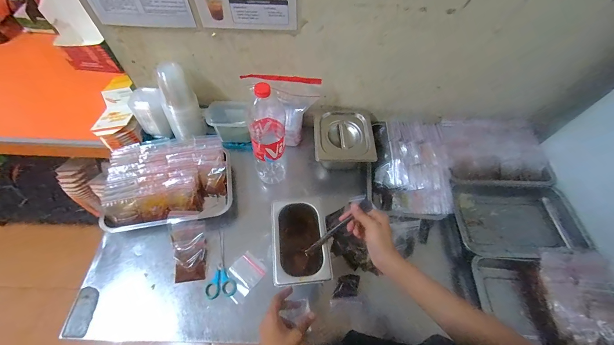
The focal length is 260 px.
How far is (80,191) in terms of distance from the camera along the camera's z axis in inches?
46.43

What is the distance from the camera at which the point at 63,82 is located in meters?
1.17

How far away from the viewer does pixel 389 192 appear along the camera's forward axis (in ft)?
2.39

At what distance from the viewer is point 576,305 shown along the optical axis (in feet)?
1.86

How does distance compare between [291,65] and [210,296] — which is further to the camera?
[291,65]

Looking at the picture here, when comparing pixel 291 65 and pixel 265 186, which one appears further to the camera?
pixel 265 186

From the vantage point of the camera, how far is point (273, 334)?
443 mm

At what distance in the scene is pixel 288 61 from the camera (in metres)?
0.67

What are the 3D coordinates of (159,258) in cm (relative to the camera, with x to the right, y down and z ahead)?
(-34.9, 20.4, 62.3)

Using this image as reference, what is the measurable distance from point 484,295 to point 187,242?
724mm

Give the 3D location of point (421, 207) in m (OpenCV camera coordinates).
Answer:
(0.304, 0.092, 0.694)

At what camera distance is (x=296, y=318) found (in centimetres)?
48.1

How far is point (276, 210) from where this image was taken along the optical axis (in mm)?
566

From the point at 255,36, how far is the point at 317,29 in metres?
0.14

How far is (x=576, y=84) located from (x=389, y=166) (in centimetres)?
48.3

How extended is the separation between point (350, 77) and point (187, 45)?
0.42m

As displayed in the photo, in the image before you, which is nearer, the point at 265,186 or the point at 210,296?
the point at 210,296

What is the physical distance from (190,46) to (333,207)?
22.82 inches

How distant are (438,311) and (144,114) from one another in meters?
0.82

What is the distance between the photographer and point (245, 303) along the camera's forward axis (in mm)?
588

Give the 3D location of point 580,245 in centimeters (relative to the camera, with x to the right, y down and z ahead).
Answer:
(67.1, 17.9, 64.4)
